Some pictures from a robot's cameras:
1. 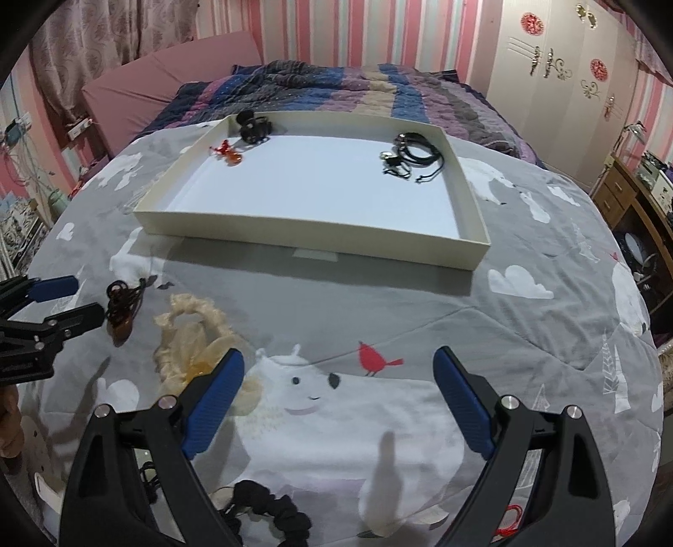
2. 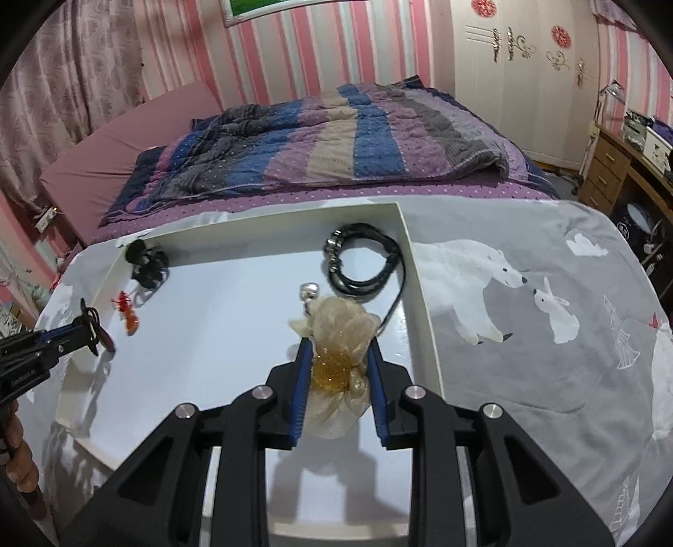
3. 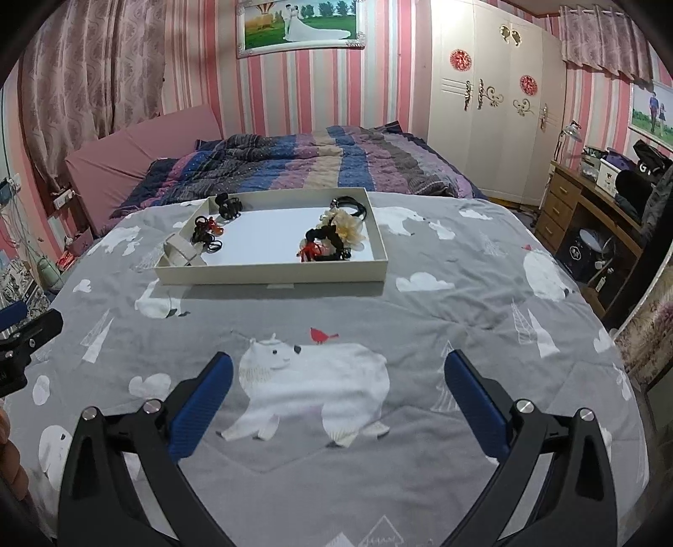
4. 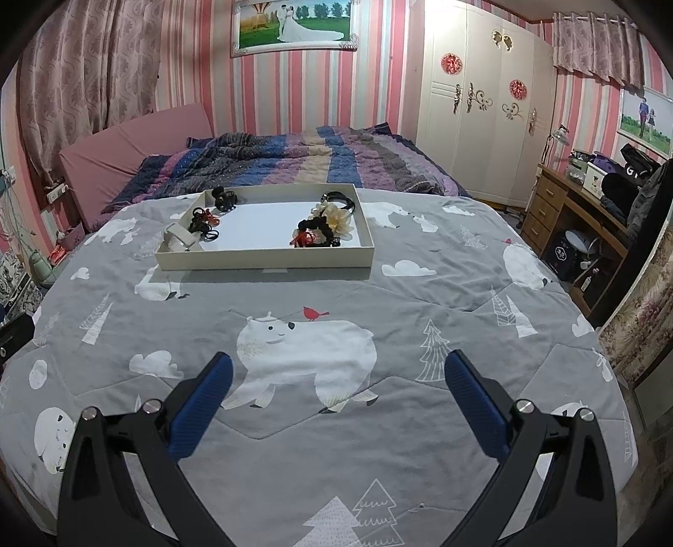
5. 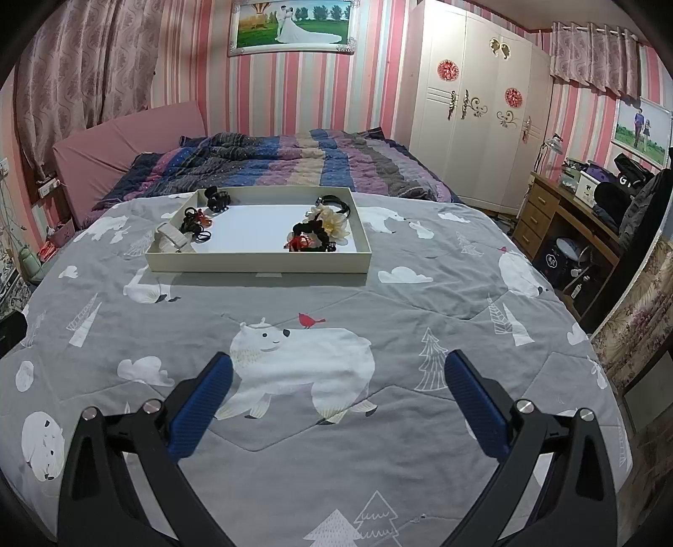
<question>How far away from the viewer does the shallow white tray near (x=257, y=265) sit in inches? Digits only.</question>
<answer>13.1</answer>
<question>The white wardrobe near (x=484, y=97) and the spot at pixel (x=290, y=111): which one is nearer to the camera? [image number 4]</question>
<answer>white wardrobe near (x=484, y=97)</answer>
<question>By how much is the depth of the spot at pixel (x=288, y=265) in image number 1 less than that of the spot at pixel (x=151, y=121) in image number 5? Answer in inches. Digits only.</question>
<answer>50.1</answer>
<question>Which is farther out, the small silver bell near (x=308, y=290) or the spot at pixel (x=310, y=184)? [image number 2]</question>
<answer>spot at pixel (x=310, y=184)</answer>
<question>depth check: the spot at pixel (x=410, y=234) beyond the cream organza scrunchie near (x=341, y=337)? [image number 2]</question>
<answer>Yes.</answer>
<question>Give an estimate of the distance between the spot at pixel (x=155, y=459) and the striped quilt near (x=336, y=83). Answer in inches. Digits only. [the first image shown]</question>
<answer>64.1</answer>
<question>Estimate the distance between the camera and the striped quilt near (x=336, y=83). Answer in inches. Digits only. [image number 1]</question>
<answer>46.8</answer>
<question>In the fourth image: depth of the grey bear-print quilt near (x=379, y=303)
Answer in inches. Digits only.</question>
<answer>12.4</answer>
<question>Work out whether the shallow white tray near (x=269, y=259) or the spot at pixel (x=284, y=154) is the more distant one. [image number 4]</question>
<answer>spot at pixel (x=284, y=154)</answer>
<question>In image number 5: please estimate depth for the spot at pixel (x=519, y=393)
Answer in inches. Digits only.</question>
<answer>8.6</answer>
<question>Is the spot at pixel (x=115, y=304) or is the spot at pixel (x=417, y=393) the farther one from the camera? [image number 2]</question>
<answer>spot at pixel (x=115, y=304)</answer>
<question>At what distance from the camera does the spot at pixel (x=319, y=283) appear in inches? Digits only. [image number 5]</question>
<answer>13.2</answer>
